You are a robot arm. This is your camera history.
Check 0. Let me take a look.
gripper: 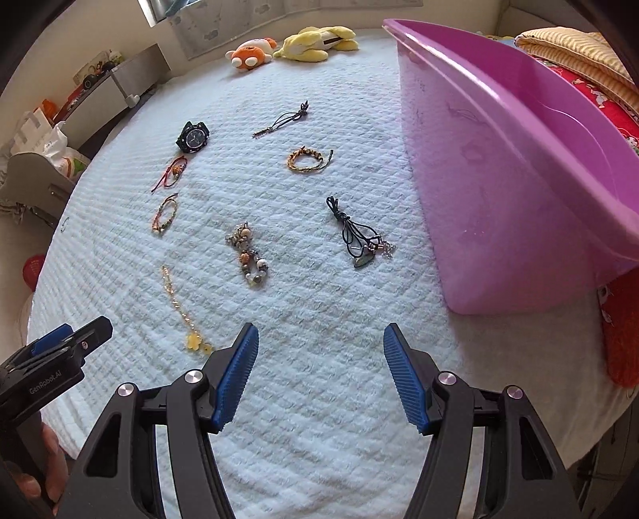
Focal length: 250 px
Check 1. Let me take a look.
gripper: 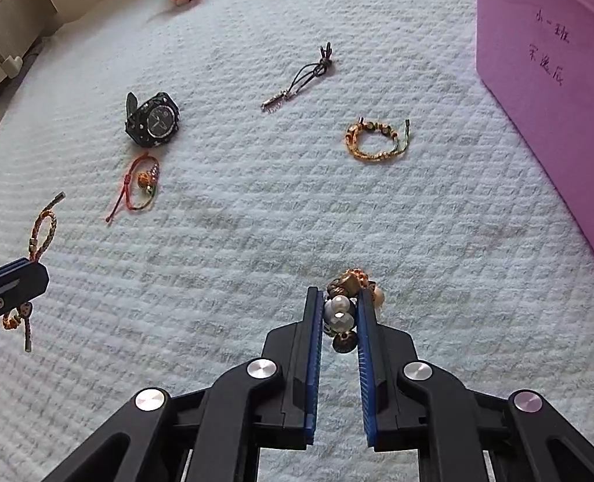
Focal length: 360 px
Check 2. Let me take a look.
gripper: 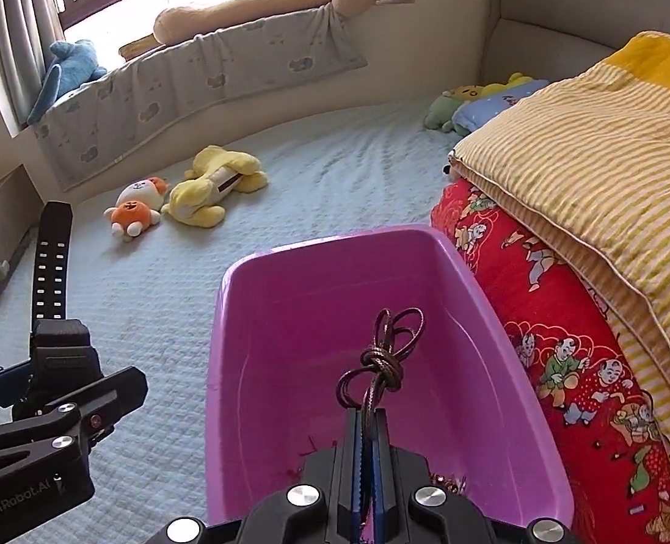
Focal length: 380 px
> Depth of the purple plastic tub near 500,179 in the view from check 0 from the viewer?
about 7.9 centimetres
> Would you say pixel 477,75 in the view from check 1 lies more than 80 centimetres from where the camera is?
no
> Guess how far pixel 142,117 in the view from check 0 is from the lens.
about 59.9 centimetres
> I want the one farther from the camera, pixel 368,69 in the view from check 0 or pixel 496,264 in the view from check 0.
pixel 368,69 in the view from check 0
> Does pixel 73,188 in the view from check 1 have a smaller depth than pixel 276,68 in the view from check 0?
yes
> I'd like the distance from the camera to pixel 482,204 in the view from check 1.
about 26.3 centimetres
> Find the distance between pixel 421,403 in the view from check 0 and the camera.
about 6.8 centimetres
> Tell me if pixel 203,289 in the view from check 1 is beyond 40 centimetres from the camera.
no
